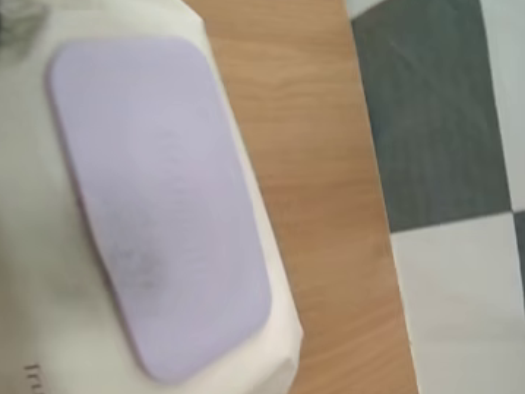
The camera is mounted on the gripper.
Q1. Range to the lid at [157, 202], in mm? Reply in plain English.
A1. Looking through the camera, the lid at [157, 202] is about 191 millimetres away.

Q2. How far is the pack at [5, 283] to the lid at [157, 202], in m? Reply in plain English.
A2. The real-world distance between the pack at [5, 283] and the lid at [157, 202] is approximately 0.054 metres.

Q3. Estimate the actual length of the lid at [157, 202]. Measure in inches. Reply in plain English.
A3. At its longest, the lid at [157, 202] measures roughly 4.5 inches.

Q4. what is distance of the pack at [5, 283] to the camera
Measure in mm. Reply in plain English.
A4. From the lens, the pack at [5, 283] is about 176 millimetres away.

